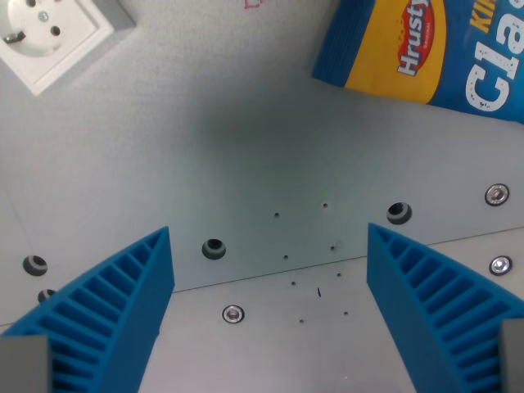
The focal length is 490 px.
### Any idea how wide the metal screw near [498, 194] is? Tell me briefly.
Just about 17 mm.

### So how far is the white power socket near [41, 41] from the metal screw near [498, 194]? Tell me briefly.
Around 313 mm, point to point.

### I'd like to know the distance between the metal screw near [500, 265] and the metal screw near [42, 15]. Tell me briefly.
352 mm or so.

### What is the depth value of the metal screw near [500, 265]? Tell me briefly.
Somewhere near 379 mm.

